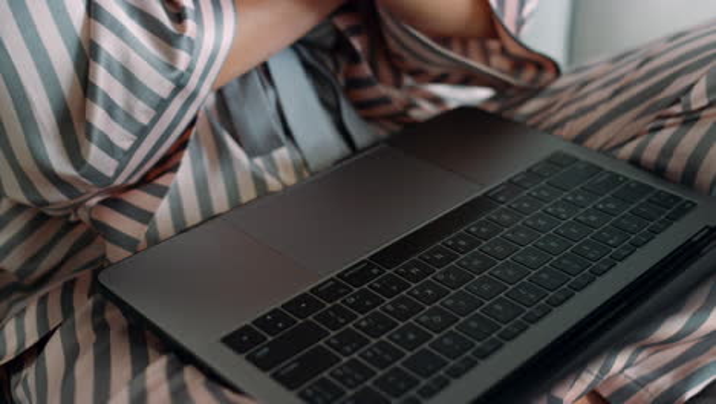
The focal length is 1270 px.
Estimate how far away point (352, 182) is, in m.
0.717
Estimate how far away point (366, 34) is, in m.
0.819
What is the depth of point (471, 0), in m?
0.764
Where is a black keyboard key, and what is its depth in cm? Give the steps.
Position in the image: (286, 345)
Endpoints: (250, 361), (322, 328)
Size in pixels = sqrt((322 - 250)^2 + (361 - 328)^2) = 79 px
True size: about 3.7 cm
Distance = focal length * true size / size in pixels = 1270 * 3.7 / 79 = 59.5 cm
